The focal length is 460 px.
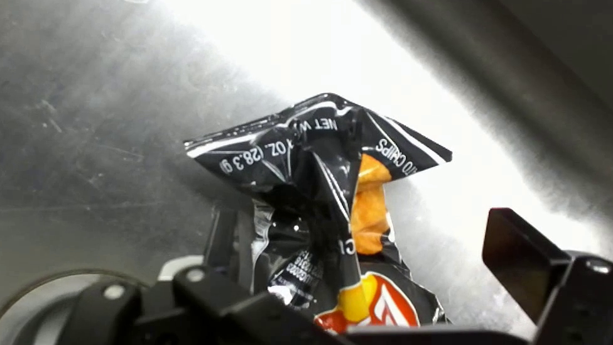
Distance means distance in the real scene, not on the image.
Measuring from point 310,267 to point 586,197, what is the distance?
0.550 feet

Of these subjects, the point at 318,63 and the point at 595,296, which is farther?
the point at 318,63

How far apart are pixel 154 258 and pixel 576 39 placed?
0.753 ft

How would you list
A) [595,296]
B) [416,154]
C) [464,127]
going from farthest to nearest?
[464,127] > [416,154] > [595,296]

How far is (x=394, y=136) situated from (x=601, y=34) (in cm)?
9.9

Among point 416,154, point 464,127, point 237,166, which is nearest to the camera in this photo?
point 237,166

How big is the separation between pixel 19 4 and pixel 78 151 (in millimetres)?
76

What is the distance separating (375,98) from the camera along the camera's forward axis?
0.249 metres

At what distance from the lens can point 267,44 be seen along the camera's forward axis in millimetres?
238

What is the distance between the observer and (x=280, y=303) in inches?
3.72

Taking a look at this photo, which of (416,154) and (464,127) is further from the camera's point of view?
(464,127)

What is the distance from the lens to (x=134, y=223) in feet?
0.769

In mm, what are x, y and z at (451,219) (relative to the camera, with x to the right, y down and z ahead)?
(80, 26, 260)

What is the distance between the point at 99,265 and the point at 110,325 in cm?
15.8

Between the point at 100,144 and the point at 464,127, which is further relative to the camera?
the point at 464,127

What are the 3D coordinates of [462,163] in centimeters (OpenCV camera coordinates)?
(8.5, -0.5, 25.9)

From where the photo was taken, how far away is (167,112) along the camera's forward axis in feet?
0.763

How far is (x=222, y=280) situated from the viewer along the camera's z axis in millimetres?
108

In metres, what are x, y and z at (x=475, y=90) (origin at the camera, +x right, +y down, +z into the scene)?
(0.090, -0.044, 0.253)

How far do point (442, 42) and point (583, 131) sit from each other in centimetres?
8.6

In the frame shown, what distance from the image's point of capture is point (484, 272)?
26.5 centimetres

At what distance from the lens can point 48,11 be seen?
0.218m

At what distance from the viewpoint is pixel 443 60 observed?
0.250 metres
